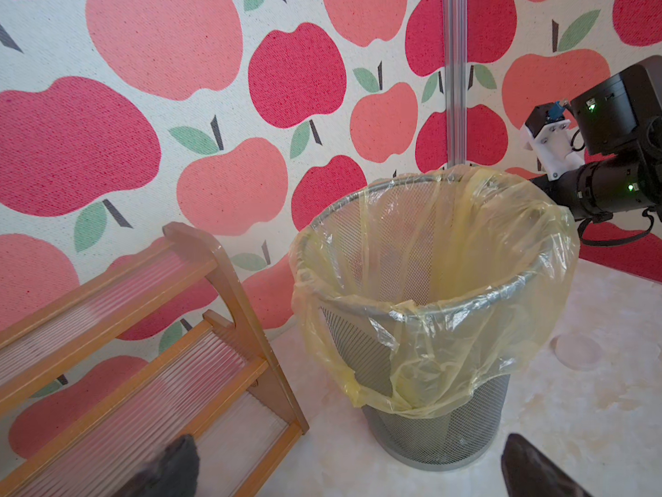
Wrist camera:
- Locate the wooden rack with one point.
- (220, 269)
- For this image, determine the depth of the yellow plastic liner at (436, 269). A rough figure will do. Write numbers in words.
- Four hundred twenty-nine millimetres
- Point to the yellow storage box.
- No yellow storage box visible
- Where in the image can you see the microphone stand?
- Microphone stand not found
